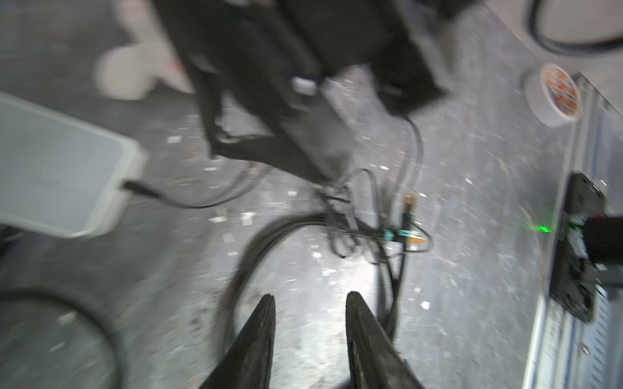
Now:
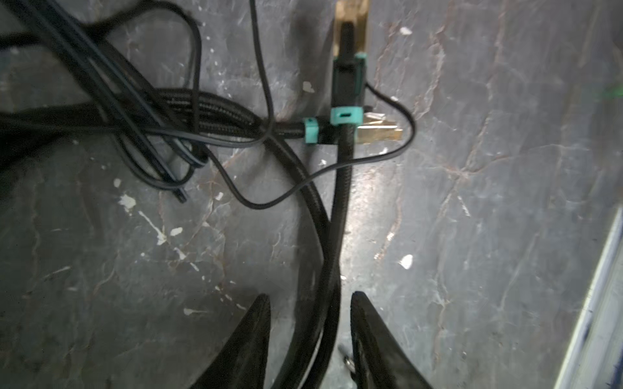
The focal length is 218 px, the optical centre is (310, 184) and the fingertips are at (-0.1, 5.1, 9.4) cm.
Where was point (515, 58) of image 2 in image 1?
[471, 209]
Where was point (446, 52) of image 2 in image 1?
[441, 205]
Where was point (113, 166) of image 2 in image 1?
[315, 240]
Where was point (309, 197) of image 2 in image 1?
[389, 266]
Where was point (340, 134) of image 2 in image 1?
[402, 239]
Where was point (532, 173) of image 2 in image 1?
[486, 267]
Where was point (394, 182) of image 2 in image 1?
[419, 262]
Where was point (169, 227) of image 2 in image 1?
[329, 269]
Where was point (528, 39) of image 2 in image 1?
[477, 201]
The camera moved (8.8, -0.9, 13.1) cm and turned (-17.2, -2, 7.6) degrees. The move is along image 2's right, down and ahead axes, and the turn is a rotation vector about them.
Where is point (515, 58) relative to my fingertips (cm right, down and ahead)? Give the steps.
In image 1: (471, 209)
Lens distortion: small, but non-square pixels can throw off triangulation
Estimated depth ~ 12.9 cm
Right of the camera ~ 12.2 cm
Down from the camera ~ -7.0 cm
From the fingertips = (right, down, depth) - fingertips = (12.2, -7.0, 12.9) - (-0.1, 5.1, 9.4) = (12.3, -12.1, 3.5) cm
Between the fingers? no
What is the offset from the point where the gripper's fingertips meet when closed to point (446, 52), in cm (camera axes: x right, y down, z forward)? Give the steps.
In image 1: (441, 205)
Lens distortion: small, but non-square pixels can throw off triangulation
Estimated depth ~ 11.7 cm
Right of the camera ~ 7.3 cm
Down from the camera ~ -6.6 cm
From the fingertips = (right, down, depth) - fingertips = (7.3, -6.6, 11.7) - (-0.1, 5.1, 9.4) = (7.4, -11.7, 2.3) cm
Between the fingers? no
